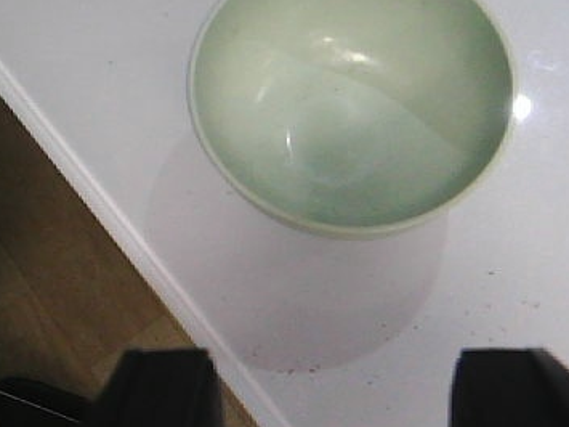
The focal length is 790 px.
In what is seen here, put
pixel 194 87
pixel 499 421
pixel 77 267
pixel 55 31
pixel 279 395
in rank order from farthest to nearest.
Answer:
pixel 77 267
pixel 55 31
pixel 279 395
pixel 194 87
pixel 499 421

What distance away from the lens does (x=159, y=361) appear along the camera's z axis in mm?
107

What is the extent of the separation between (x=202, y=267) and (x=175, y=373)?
258 mm

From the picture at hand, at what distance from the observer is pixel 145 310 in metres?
1.261

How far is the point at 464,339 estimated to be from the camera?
0.348 m

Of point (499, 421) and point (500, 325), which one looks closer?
point (499, 421)

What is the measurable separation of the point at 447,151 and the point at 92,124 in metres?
0.172

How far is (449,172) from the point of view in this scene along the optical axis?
33.8 centimetres

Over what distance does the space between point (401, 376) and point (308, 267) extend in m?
0.063

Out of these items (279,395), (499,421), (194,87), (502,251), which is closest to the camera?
(499,421)

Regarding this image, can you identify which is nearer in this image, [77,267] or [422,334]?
[422,334]

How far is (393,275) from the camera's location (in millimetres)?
359

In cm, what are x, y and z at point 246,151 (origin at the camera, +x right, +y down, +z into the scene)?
(-1.7, -2.7, 34.6)

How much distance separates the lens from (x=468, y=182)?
1.032ft

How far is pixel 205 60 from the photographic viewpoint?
32.6 cm

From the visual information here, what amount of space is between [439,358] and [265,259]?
8.9cm

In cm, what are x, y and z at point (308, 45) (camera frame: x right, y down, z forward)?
(1.1, -7.8, 36.4)

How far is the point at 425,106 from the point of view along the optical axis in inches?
14.27

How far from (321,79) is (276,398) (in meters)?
0.148

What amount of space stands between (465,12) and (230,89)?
10.6 cm

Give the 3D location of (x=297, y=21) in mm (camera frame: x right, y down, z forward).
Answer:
(6, -86, 352)

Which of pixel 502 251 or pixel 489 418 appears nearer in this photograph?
pixel 489 418

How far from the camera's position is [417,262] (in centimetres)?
36.2
